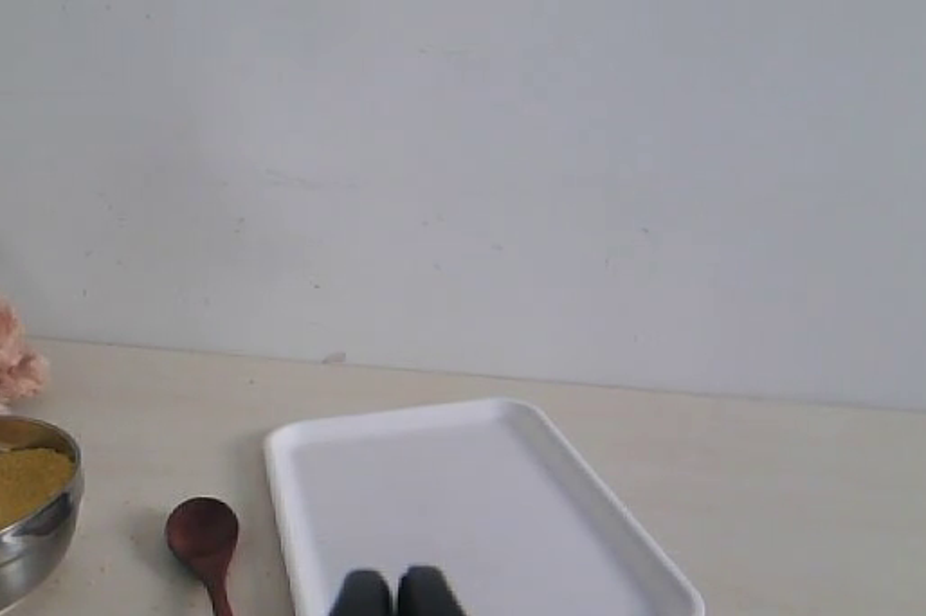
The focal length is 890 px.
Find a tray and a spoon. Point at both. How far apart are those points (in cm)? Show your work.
Tray: pixel (472, 490), depth ≈ 55.9 cm
Spoon: pixel (200, 530), depth ≈ 50.1 cm
Difference across the image ≈ 15.9 cm
Depth difference = 55.9 - 50.1 = 5.8 cm
Distance = sqrt(difference across the image^2 + depth difference^2) = sqrt(15.9^2 + 5.8^2) = 16.9 cm
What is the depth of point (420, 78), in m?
0.62
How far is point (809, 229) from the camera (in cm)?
60.9
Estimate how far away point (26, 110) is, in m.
0.70
